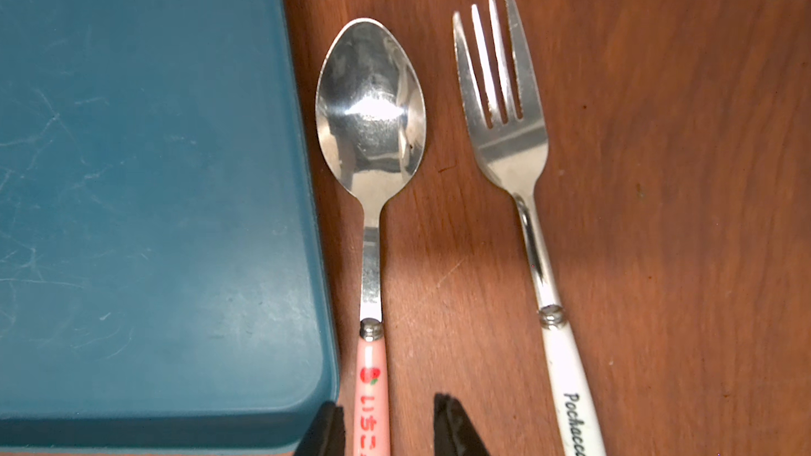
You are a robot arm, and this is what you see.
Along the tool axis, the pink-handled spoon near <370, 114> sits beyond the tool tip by 5 cm.
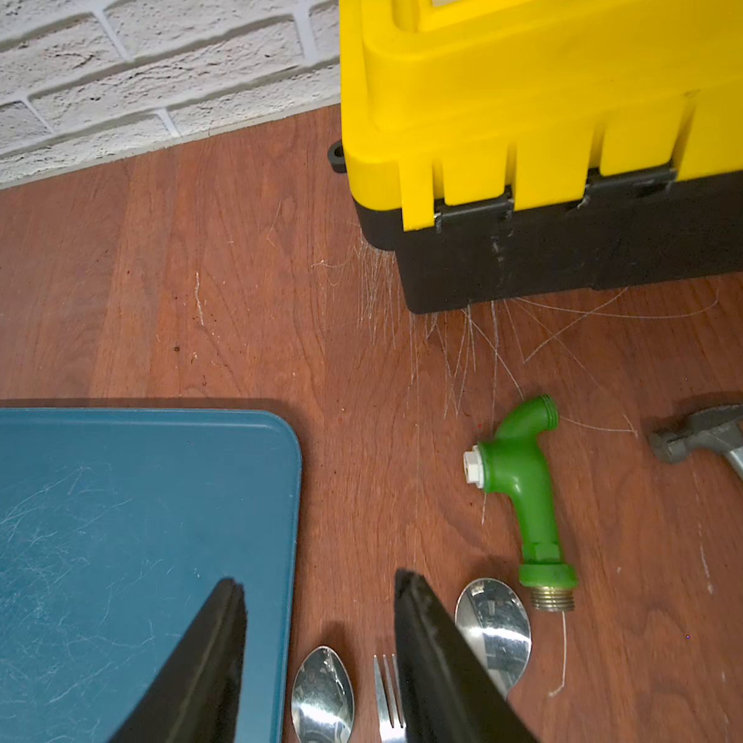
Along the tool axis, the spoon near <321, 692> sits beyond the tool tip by 6 cm.
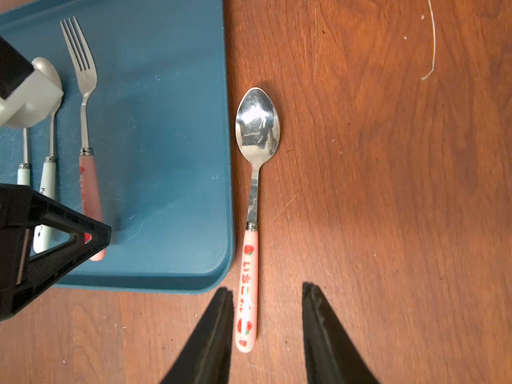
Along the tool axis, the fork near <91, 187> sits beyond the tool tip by 12 cm.
